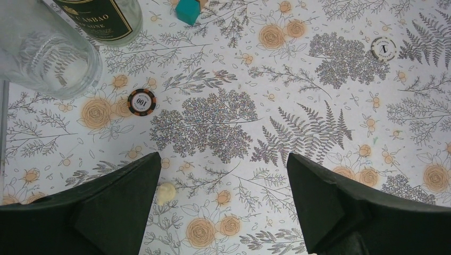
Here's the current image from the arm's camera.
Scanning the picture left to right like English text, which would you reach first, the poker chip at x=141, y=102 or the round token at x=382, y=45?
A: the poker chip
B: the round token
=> A
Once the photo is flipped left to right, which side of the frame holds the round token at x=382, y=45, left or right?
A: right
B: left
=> B
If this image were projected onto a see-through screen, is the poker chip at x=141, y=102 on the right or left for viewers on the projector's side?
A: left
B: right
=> A
